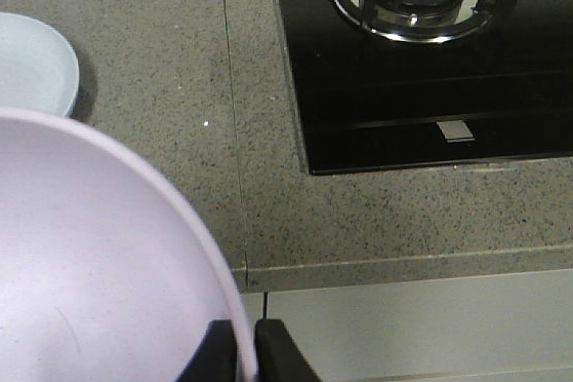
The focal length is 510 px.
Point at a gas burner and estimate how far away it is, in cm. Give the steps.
Pixel: (415, 21)
Edge pixels: (352, 21), (489, 21)
Size in the image = 489 - 352 = 137 px
Actual size ≈ 14.2 cm
Distance from the camera = focal length · actual size / size in the image = 510 · 14.2 / 137 = 52.9 cm
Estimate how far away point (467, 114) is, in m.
0.462
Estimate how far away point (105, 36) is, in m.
0.535
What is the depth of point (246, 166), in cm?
42.8
